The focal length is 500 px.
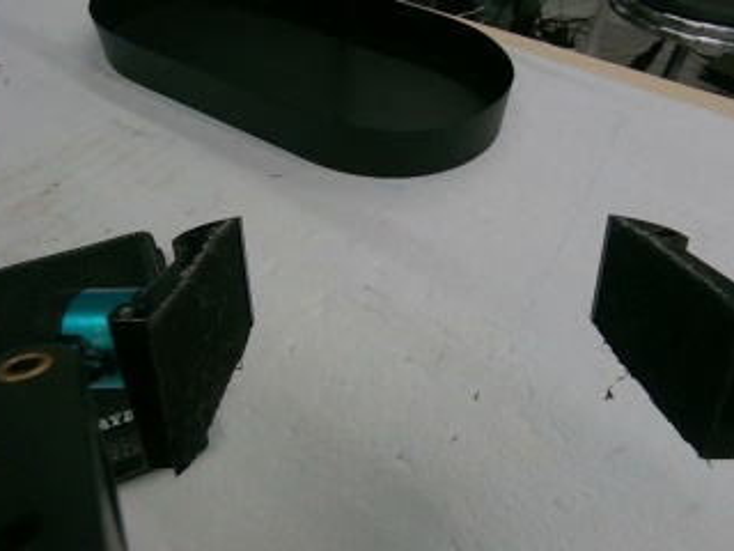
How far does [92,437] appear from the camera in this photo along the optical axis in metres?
0.056

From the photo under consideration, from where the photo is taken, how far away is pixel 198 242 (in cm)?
9.6

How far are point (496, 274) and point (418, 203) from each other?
5.8cm

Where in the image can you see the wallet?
[1, 311]

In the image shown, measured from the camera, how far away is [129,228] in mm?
237

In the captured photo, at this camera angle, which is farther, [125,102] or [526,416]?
[125,102]

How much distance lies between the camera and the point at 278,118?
26.7 cm

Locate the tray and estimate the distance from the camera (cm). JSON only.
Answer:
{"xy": [299, 79], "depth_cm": 33.5}

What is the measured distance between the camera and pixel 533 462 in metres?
0.169

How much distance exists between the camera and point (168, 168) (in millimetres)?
268

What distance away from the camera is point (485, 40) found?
322 mm

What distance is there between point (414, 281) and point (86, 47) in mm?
304

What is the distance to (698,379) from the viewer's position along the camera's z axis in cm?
8.0

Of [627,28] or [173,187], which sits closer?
[173,187]

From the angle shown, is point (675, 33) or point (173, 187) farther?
point (675, 33)

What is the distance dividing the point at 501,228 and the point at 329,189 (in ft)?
0.296

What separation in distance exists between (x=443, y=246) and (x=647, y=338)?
0.146 m

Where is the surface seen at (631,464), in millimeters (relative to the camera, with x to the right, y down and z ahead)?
(92, 66, 169)

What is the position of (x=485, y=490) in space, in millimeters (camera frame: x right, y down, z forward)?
(39, 71, 163)
